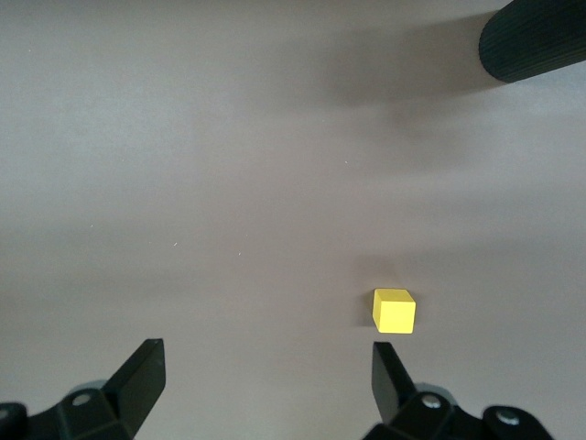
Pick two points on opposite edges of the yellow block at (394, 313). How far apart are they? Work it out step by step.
Actual span ≈ 6.8 cm
Edges: (394, 288), (394, 333)
Span in pixels = 333 - 288 = 45 px
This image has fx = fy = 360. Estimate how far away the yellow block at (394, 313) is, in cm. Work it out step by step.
Depth = focal length × actual span / span in pixels = 360 × 6.8 / 45 = 54.4 cm
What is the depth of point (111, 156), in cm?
51.6
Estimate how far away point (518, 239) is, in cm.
53.1
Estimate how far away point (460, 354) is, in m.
0.571
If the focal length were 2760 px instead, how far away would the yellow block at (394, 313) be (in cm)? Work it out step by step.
Depth = focal length × actual span / span in pixels = 2760 × 6.8 / 45 = 417.1 cm
